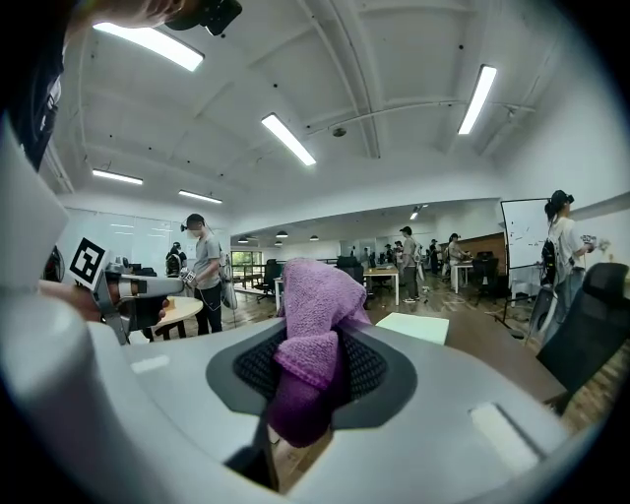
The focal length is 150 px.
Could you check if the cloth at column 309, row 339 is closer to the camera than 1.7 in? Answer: No.
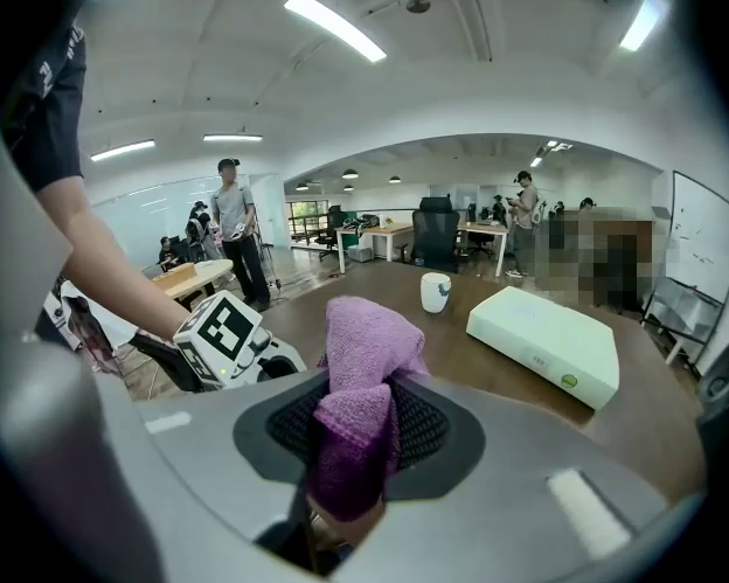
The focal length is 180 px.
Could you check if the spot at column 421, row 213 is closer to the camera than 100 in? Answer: Yes.
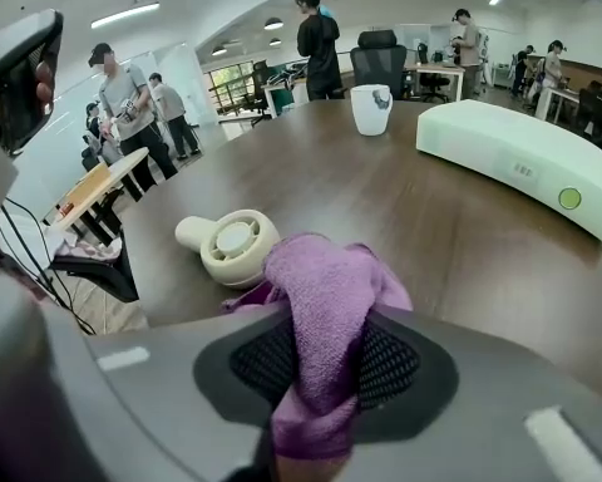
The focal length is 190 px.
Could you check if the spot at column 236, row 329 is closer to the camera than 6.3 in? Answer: Yes.
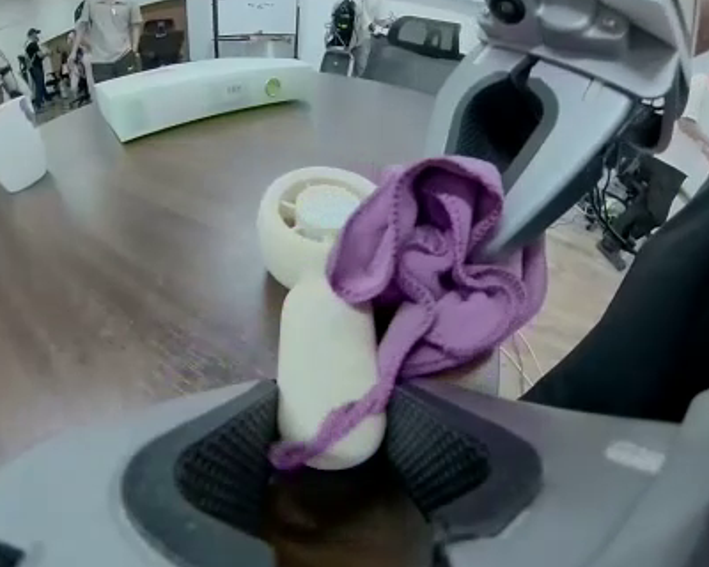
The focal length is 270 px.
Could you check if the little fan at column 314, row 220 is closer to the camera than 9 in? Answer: Yes.
